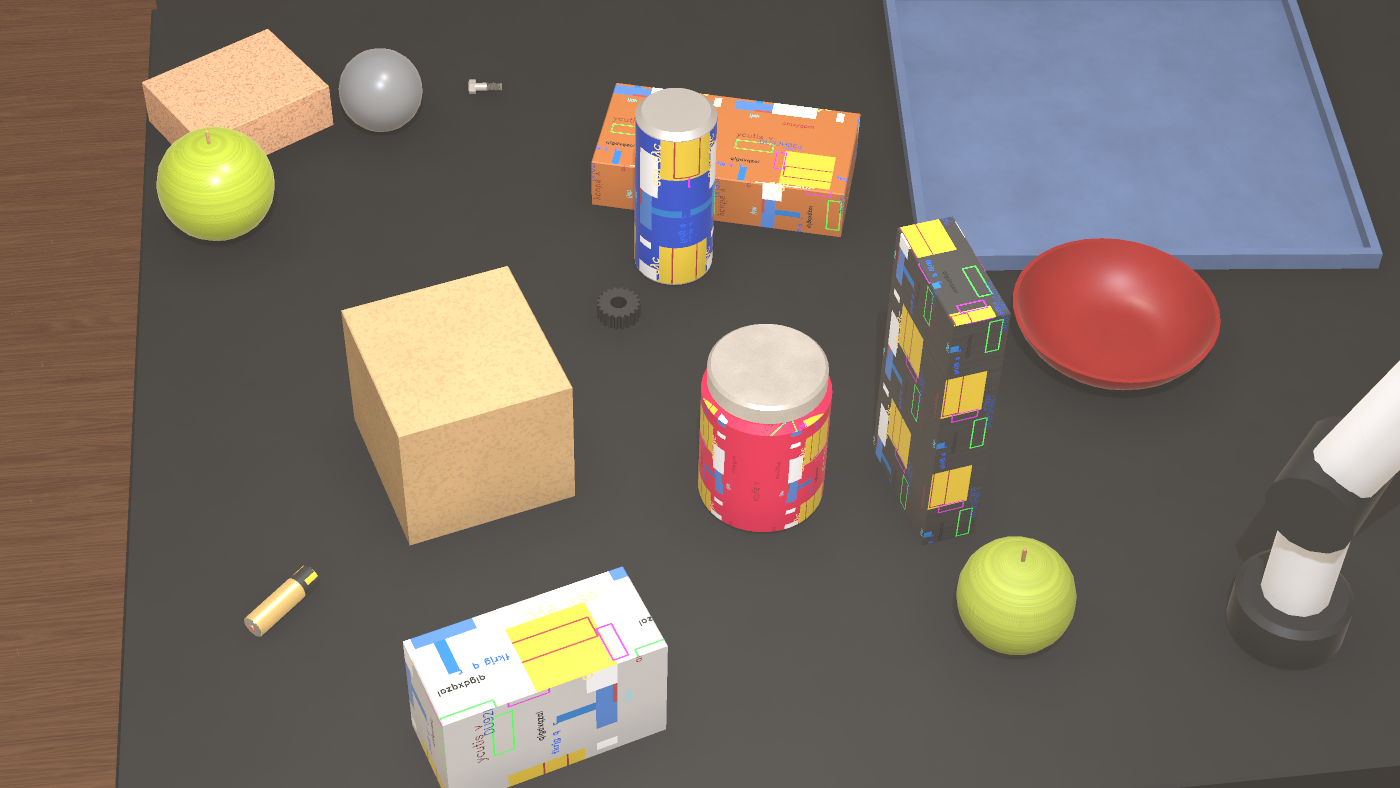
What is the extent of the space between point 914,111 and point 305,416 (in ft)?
1.688

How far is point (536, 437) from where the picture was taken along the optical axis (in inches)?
54.88

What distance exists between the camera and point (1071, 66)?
174.9 centimetres

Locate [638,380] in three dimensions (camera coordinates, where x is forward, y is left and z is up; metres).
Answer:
(1.517, 0.040, 0.009)

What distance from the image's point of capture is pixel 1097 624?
138.7 centimetres

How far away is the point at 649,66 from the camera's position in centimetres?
174.3

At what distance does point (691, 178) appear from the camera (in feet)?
4.950

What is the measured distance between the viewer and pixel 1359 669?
1368mm

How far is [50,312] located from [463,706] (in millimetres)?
1689

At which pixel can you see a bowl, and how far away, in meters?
[1115, 313], 1.565 meters

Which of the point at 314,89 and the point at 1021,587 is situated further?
the point at 314,89

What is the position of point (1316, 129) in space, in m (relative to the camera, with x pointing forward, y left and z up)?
(1.705, -0.451, 0.193)

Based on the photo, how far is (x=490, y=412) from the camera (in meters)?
1.362

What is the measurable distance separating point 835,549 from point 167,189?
51.4 centimetres

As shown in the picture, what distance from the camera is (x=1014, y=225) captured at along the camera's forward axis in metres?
1.625

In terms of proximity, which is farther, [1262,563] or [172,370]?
[172,370]

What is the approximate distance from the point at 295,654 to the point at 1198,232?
0.693 m

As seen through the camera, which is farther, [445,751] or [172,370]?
[172,370]
